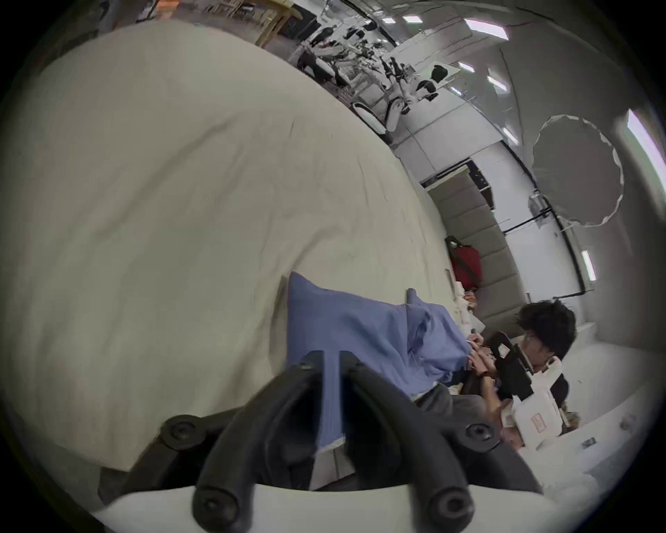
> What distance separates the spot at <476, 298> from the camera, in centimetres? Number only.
88.5
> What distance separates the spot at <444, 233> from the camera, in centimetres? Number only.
106.8
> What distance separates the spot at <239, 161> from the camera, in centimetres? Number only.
19.1
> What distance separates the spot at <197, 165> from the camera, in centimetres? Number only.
15.0
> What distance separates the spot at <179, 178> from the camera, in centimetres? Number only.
13.2
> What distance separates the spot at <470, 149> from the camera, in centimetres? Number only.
205.5
